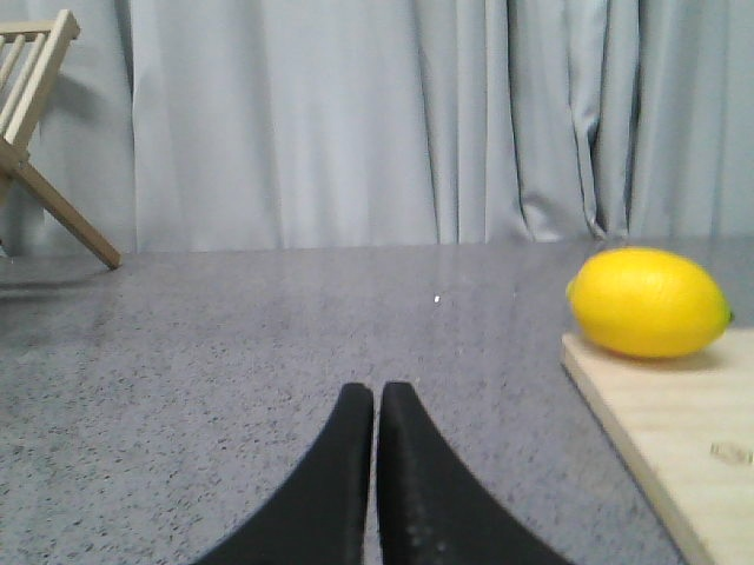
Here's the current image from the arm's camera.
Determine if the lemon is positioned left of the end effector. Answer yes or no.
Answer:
No.
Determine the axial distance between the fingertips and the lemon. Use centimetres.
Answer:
20.4 centimeters.
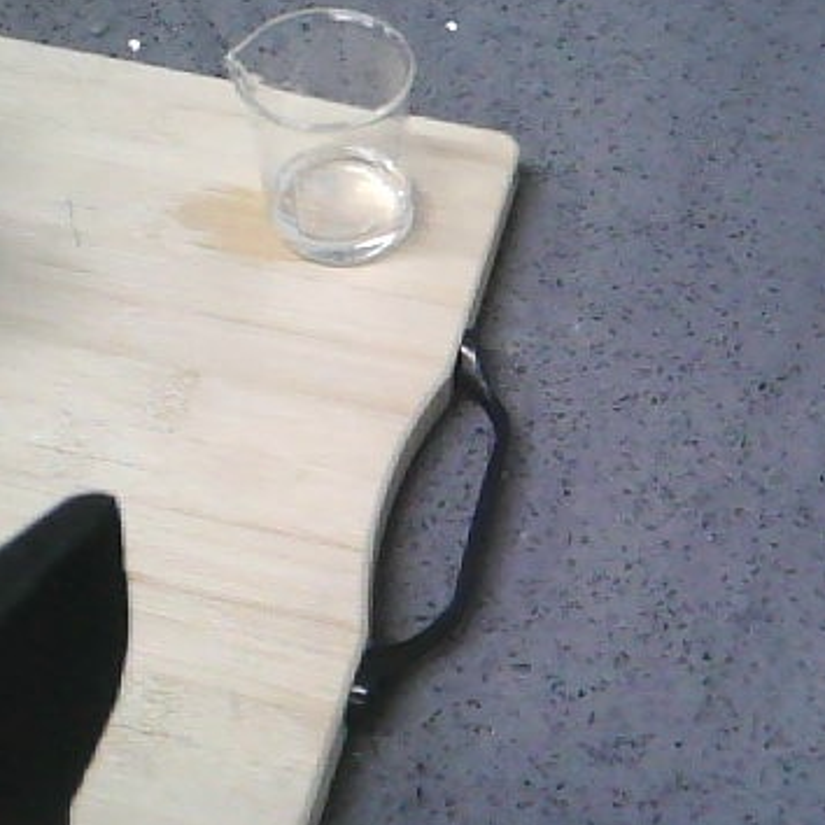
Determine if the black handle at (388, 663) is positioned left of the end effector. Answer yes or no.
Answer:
Yes.
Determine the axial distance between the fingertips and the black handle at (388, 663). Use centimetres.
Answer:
12.0 centimeters.
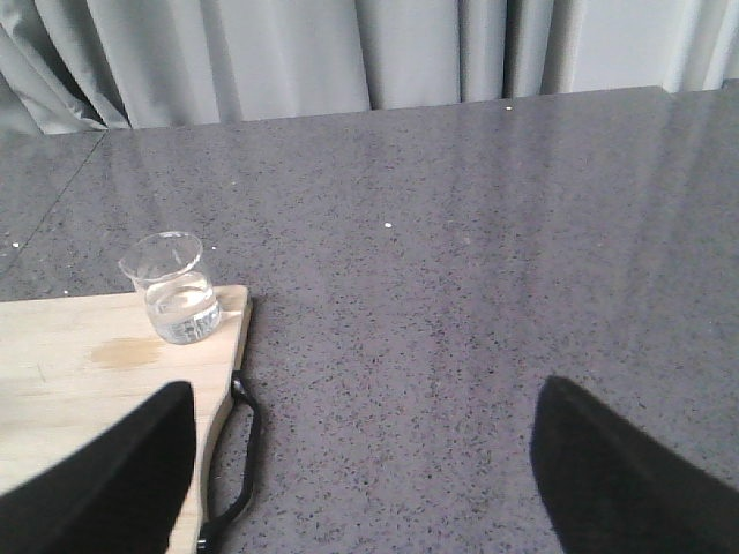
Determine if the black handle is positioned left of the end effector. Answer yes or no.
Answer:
Yes.
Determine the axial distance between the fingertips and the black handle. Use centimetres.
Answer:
12.1 centimeters.
